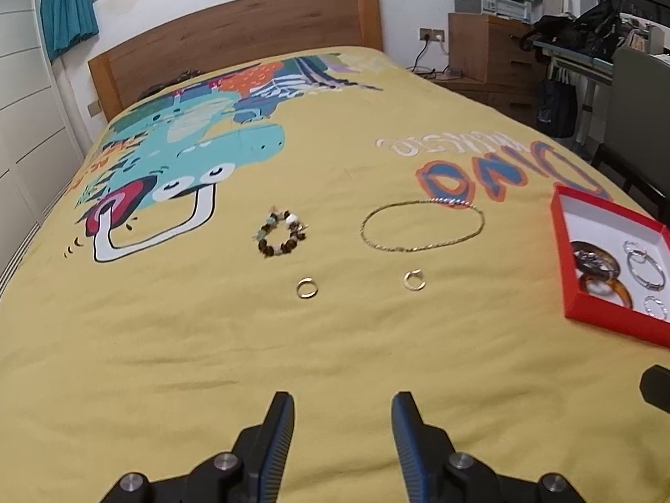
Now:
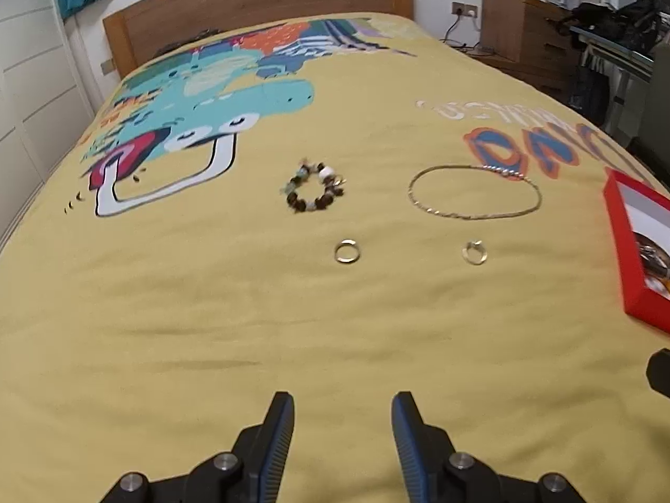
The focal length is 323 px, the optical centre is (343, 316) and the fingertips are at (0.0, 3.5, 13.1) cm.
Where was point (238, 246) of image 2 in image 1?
[219, 288]
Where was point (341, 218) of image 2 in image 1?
[303, 259]
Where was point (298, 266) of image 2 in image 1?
[268, 303]
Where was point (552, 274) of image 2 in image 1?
[489, 291]
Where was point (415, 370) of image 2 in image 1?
[362, 382]
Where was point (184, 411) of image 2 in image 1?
[181, 425]
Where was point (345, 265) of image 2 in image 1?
[305, 300]
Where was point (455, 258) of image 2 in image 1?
[397, 286]
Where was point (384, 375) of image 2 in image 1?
[336, 387]
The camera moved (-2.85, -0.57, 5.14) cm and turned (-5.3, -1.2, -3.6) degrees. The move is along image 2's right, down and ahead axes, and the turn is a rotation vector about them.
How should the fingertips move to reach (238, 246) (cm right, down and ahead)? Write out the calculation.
In image 1: (219, 288)
Lens distortion: too large to triangulate
Depth ≈ 26.6 cm
Right of the camera ≈ -9.2 cm
Down from the camera ≈ -6.0 cm
From the fingertips = (right, down, depth) − fingertips = (-9.2, -6.0, 26.6) − (0.0, 3.5, 13.1) = (-9.2, -9.5, 13.5) cm
If I closed now, would that point be between the fingertips? no
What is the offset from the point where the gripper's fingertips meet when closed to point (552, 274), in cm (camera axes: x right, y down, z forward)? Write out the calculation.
In image 1: (489, 291)
Lens distortion: too large to triangulate
Depth ≈ 22.6 cm
Right of the camera ≈ 17.3 cm
Down from the camera ≈ -3.4 cm
From the fingertips = (right, down, depth) − fingertips = (17.3, -3.4, 22.6) − (0.0, 3.5, 13.1) = (17.3, -6.9, 9.5) cm
If I closed now, would that point be between the fingertips? no
